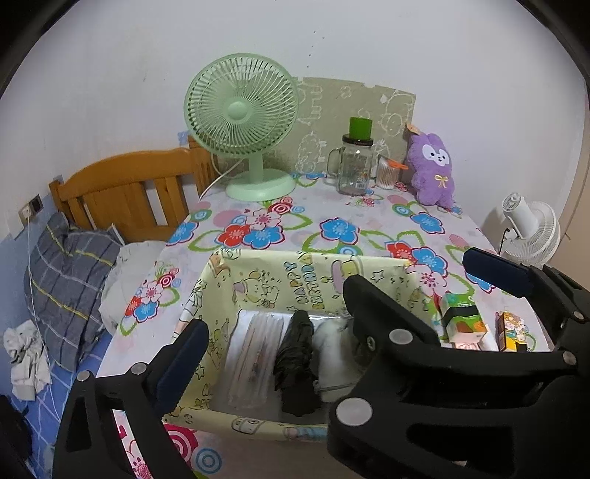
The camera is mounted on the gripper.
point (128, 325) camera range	24 centimeters
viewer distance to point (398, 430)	4 centimeters
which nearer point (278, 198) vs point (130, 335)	Point (130, 335)
